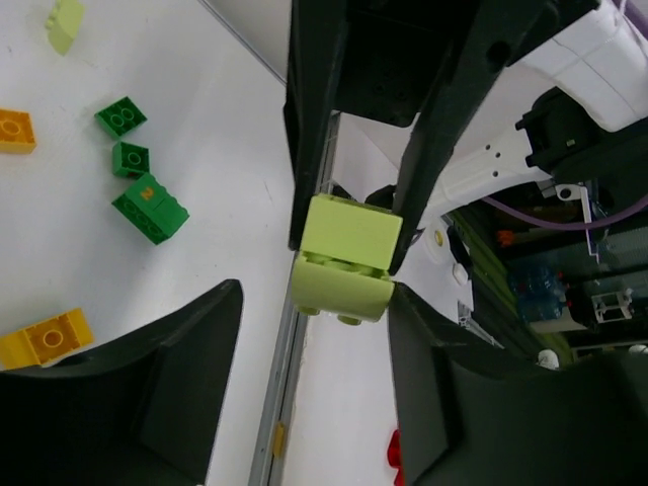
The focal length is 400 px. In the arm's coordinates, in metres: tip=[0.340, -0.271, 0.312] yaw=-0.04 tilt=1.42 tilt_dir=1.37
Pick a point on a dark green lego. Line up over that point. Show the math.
Dark green lego: at (147, 205)
Where the gripper would land: (307, 291)
Error right in the picture ≈ 0.025 m (as if seen from straight overhead; perspective puts the point's pixel left of the landing spot)
Error up in the picture ≈ 0.166 m
Picture right, in the arm's axes = (cos(yaw), sin(yaw)) = (cos(-0.04), sin(-0.04)) = (0.999, -0.040)
Picture up, in the arm's axes = (-sin(yaw), cos(yaw)) = (0.040, 0.999)
Move = error right × picture right + error up × picture up = 0.025 × (0.999, -0.040) + 0.166 × (0.040, 0.999) = (0.032, 0.165) m
Goal = tip + move = (0.340, -0.271) + (0.032, 0.165) = (0.372, -0.106) m
Length of the move = √(0.032² + 0.165²) = 0.168 m
Lined up before moving (within 0.02 m)? 0.168 ≥ 0.02, so no
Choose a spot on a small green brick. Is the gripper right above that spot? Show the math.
Small green brick: at (129, 157)
Where the gripper would land: (307, 291)
Error right in the picture ≈ 0.000 m
Error up in the picture ≈ 0.221 m
Picture right, in the arm's axes = (cos(yaw), sin(yaw)) = (cos(-0.04), sin(-0.04)) = (0.999, -0.040)
Picture up, in the arm's axes = (-sin(yaw), cos(yaw)) = (0.040, 0.999)
Move = error right × picture right + error up × picture up = 0.000 × (0.999, -0.040) + 0.221 × (0.040, 0.999) = (0.009, 0.221) m
Goal = tip + move = (0.340, -0.271) + (0.009, 0.221) = (0.349, -0.050) m
Length of the move = √(0.009² + 0.221²) = 0.221 m
Lined up (within 0.02 m)? 0.221 ≥ 0.02, so no
